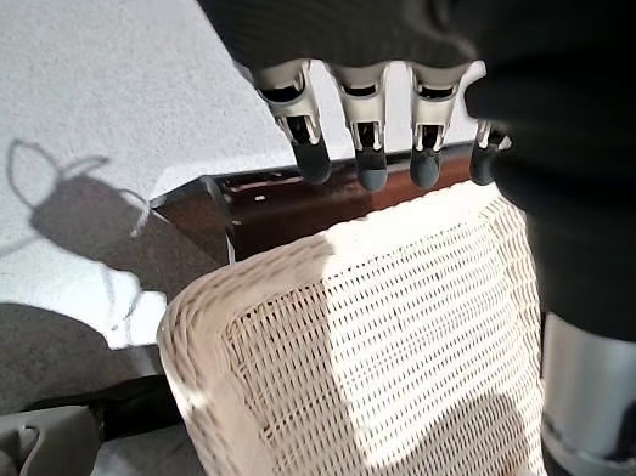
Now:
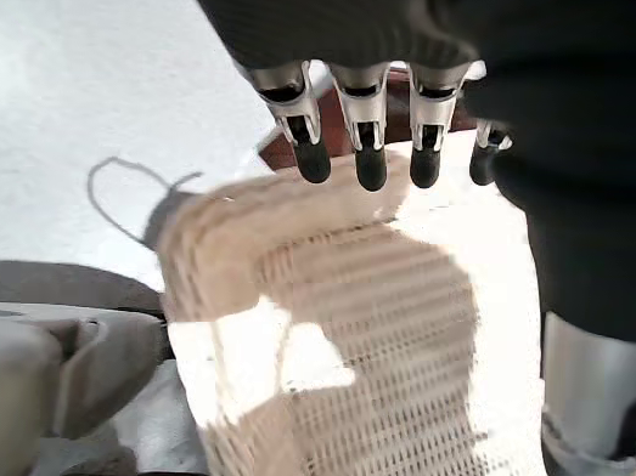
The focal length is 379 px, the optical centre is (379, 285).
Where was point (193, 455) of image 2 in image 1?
out of view
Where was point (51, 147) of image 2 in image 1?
out of view
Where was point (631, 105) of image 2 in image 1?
on the gripper
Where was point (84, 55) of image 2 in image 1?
out of view
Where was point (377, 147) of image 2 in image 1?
on the gripper
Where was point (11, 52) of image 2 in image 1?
out of view
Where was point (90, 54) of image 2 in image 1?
out of view
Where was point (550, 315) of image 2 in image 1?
on the gripper
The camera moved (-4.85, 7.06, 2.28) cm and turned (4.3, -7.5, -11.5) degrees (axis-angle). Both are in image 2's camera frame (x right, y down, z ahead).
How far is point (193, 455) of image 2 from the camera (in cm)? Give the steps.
Match in image 1: out of view, so can't triangulate
Depth: about 52.6 cm
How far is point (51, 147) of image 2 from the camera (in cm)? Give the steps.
Match in image 1: out of view, so can't triangulate
Depth: about 46.8 cm
